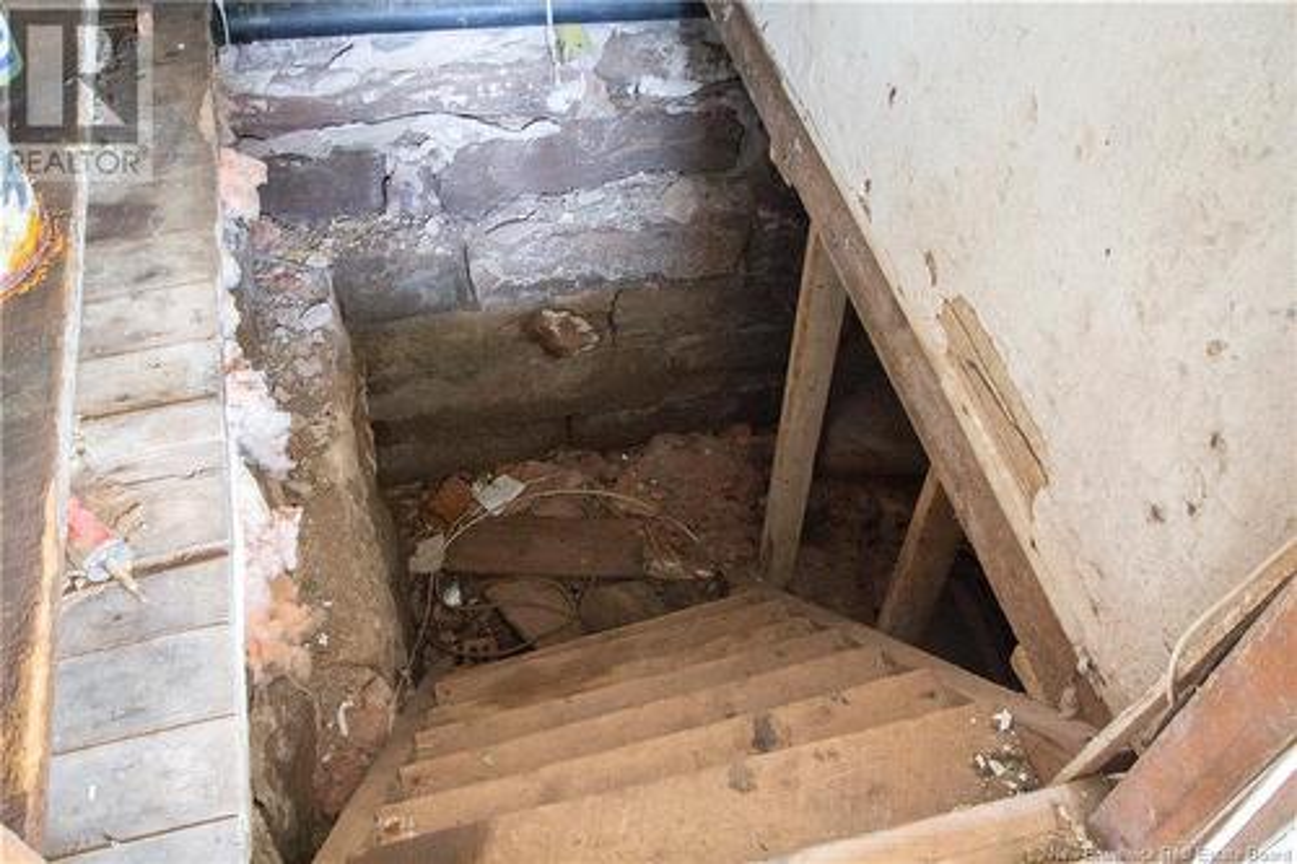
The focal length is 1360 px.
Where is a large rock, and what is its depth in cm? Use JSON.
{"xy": [590, 156], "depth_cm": 246.3}
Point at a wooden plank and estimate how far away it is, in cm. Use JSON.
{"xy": [743, 800], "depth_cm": 162.4}
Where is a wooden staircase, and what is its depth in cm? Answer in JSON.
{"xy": [696, 745], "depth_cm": 177.8}
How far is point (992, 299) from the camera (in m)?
1.674
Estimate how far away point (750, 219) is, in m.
2.620
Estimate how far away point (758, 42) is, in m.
2.240
